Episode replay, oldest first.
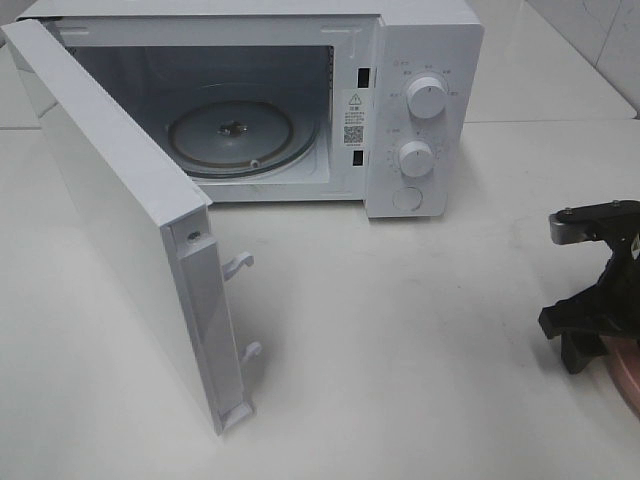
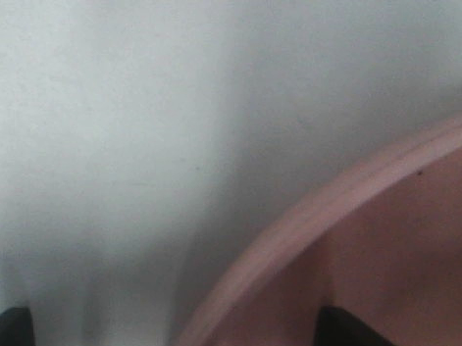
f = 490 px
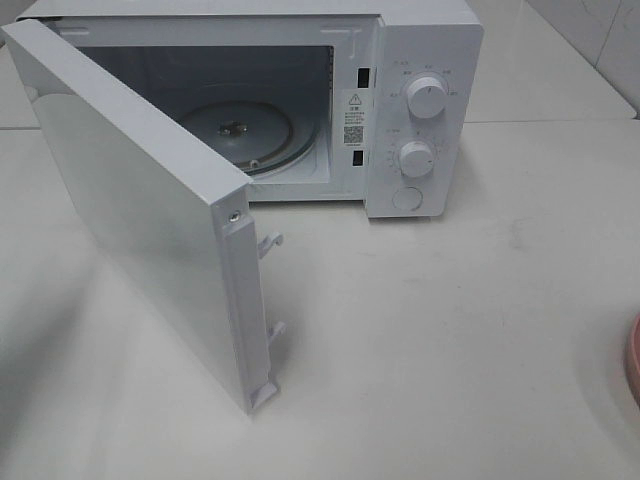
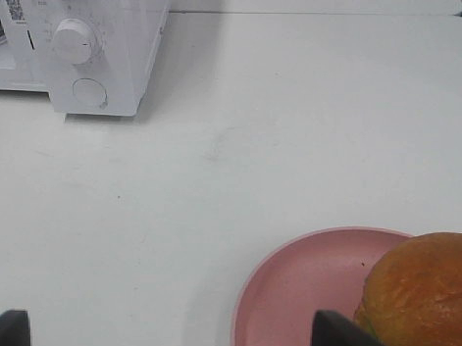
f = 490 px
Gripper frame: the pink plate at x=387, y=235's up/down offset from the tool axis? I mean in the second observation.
26 mm up relative to the gripper axis.
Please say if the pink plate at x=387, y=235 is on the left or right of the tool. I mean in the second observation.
From what I can see, right.
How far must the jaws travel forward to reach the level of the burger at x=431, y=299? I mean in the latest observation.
Around 139 mm forward.
